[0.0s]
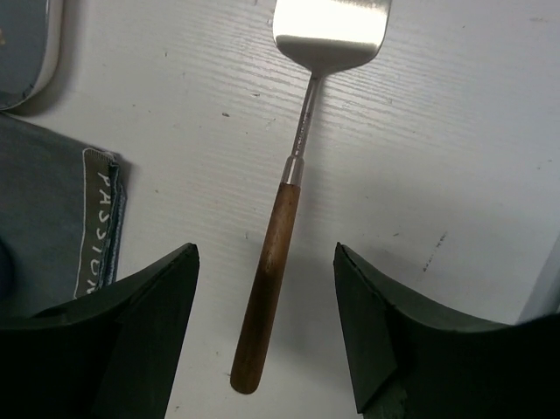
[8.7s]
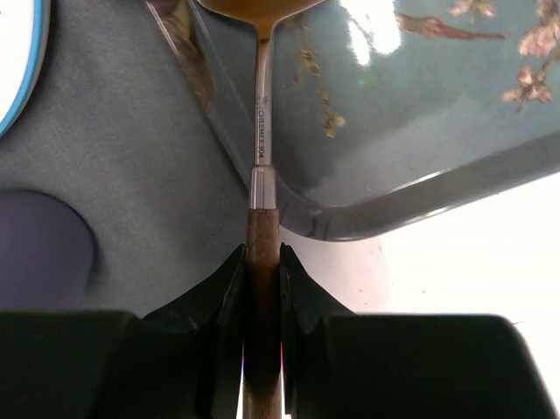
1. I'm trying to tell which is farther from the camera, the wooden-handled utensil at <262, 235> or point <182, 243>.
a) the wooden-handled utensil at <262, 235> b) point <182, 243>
b
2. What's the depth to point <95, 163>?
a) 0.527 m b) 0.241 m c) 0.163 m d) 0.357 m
c
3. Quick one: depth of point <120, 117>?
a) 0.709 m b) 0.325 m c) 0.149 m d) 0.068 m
c
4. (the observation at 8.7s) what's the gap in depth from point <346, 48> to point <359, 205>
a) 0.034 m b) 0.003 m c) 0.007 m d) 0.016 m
a
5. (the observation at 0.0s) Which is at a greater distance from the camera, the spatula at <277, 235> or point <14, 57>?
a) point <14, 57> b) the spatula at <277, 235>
a
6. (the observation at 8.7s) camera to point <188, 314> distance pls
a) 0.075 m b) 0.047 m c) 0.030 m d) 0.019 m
a
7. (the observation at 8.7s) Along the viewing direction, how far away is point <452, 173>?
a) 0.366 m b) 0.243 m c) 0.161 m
c
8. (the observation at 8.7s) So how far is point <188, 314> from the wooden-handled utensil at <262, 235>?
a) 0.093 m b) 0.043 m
b
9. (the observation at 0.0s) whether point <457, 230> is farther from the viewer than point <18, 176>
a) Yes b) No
b
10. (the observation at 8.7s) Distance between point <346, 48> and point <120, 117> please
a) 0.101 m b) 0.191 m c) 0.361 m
a
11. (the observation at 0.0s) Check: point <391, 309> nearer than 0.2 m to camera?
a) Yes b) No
a
